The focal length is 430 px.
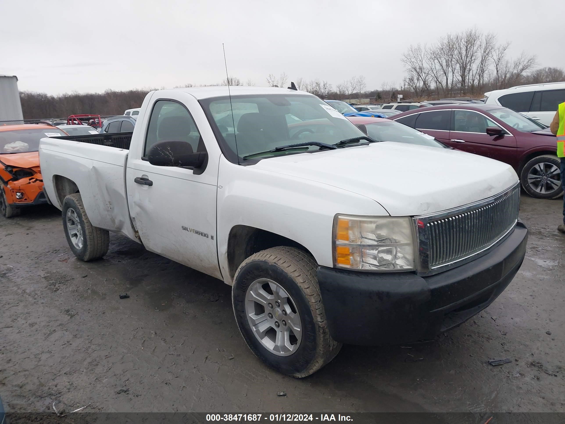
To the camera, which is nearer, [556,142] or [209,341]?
[209,341]

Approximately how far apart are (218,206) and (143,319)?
1407mm

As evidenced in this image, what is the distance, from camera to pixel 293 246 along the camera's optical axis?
115 inches

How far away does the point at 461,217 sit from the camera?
102 inches

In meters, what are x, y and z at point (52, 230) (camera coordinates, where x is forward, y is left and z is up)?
(6.86, 3.66, -0.30)

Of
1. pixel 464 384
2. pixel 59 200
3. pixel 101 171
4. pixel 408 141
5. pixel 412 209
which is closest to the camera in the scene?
pixel 412 209

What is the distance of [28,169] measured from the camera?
24.1 feet

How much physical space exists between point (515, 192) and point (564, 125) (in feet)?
10.2

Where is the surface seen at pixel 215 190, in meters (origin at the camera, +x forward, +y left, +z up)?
(3.14, 0.49, 0.15)

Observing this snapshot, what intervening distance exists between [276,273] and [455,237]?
110 cm

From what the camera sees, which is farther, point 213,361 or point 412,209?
point 213,361

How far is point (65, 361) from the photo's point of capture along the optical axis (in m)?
3.19

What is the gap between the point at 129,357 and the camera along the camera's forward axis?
3.21 m

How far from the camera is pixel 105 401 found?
2.75 metres

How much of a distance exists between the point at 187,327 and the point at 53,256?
2.94 metres

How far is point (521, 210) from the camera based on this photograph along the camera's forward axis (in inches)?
277

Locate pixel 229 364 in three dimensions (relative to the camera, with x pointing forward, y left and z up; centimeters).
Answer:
(308, 38, -109)

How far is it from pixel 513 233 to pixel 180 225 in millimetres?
2583

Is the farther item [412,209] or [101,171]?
[101,171]

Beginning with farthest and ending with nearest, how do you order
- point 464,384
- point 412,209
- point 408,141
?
1. point 408,141
2. point 464,384
3. point 412,209

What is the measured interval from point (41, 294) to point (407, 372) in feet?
11.9

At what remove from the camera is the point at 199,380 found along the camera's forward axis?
9.55 ft

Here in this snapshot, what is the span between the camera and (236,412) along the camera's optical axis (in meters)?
2.61
